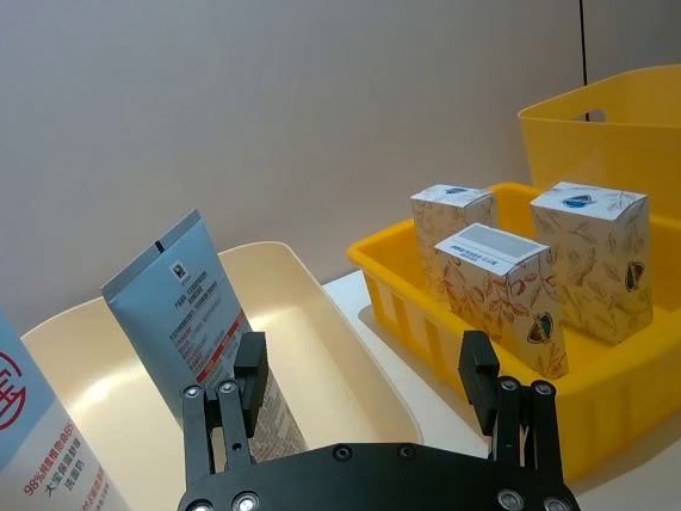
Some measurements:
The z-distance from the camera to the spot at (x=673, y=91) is 516 mm.
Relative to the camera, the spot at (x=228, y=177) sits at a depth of 453 mm.
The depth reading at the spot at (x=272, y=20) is 423 mm.
